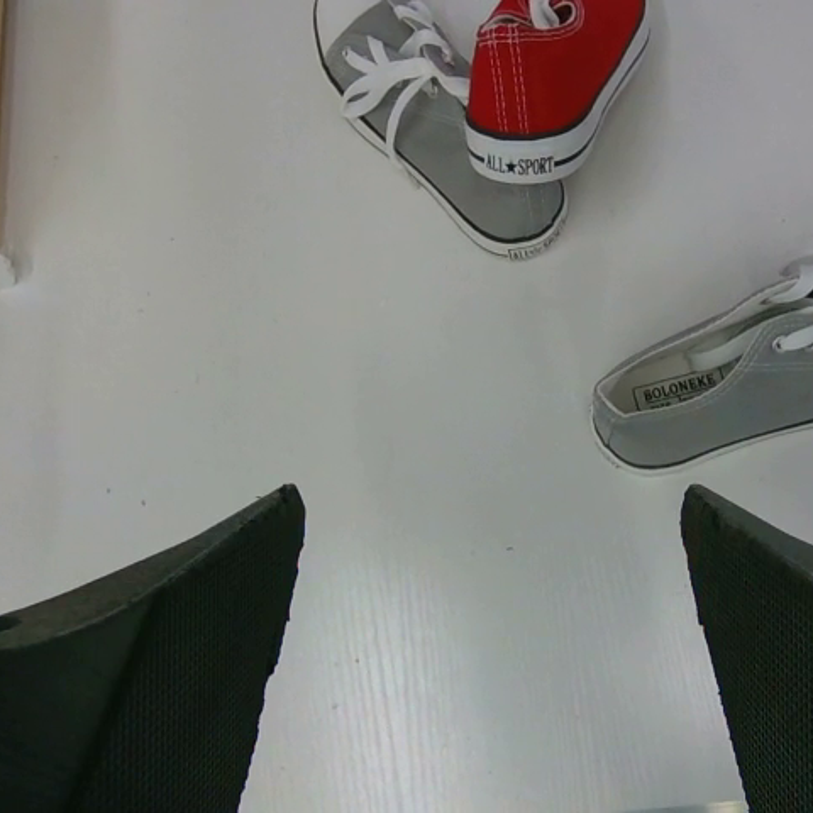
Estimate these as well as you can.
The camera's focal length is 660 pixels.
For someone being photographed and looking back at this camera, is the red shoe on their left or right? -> Left
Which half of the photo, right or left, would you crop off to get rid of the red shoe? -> Right
